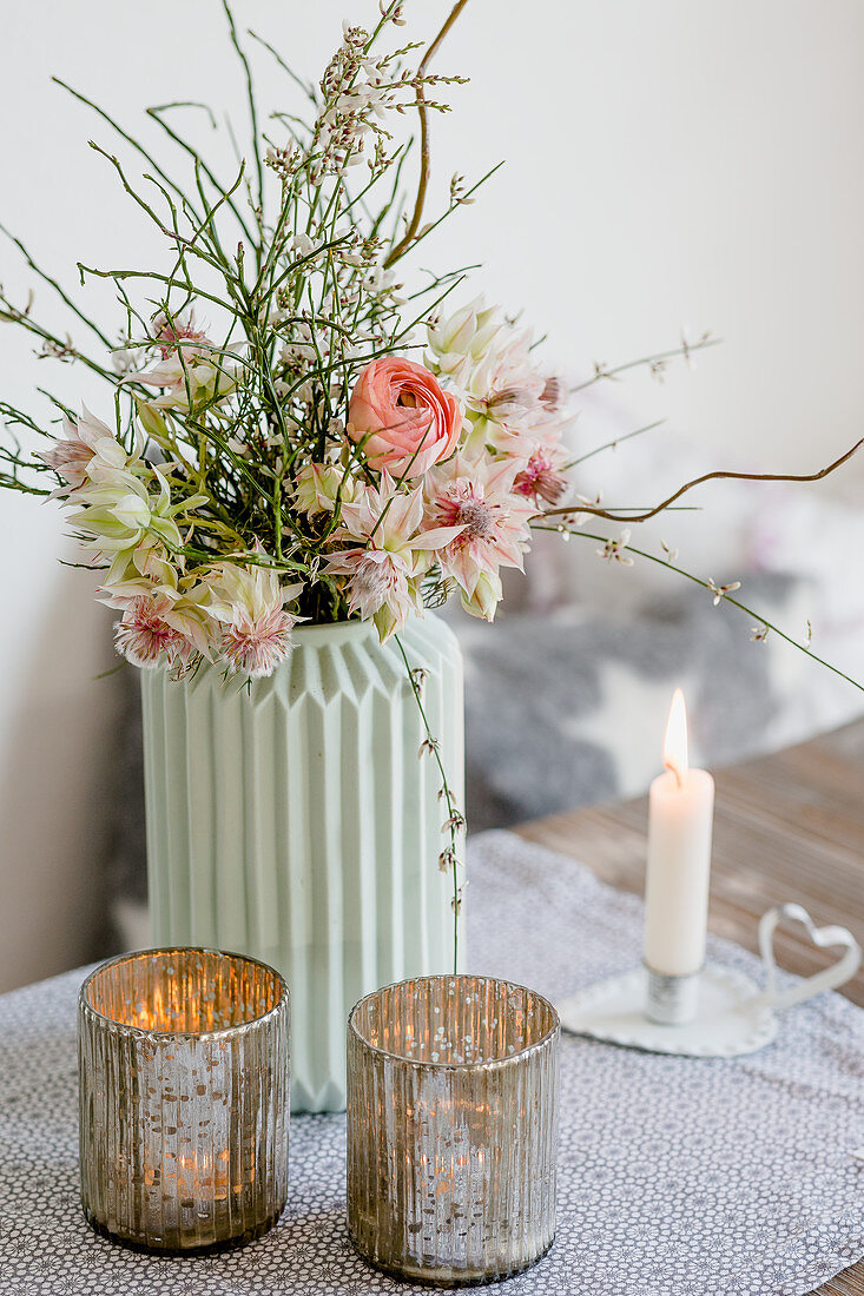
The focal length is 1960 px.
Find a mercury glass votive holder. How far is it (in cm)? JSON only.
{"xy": [452, 1129], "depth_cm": 72.3}
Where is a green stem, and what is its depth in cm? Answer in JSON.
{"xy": [450, 808], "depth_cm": 80.9}
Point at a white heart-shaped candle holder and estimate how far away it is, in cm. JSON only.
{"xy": [718, 999], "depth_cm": 97.5}
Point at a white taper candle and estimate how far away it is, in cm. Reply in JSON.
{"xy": [679, 857], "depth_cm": 91.0}
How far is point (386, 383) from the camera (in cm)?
77.1
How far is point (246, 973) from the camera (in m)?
0.804
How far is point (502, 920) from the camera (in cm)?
106.1
